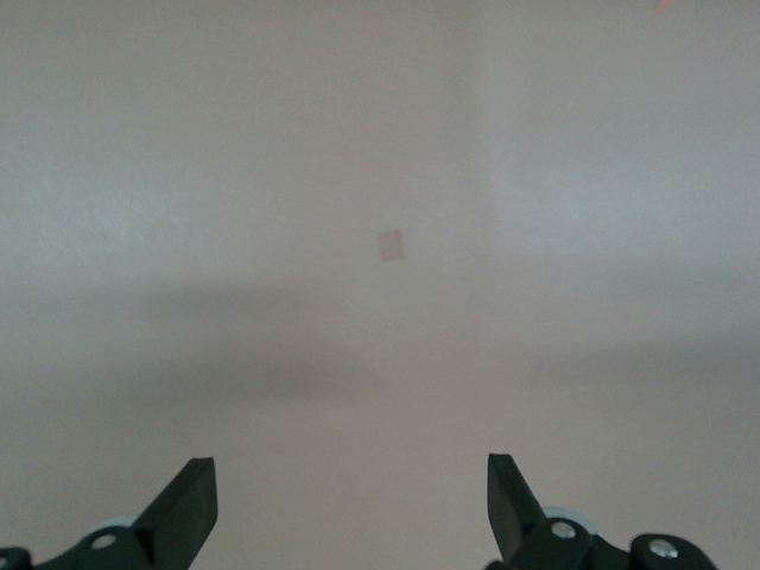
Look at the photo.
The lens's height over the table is four hundred fifty-one millimetres.
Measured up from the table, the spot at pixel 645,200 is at zero millimetres.
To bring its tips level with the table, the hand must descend two hundred ninety-five millimetres.
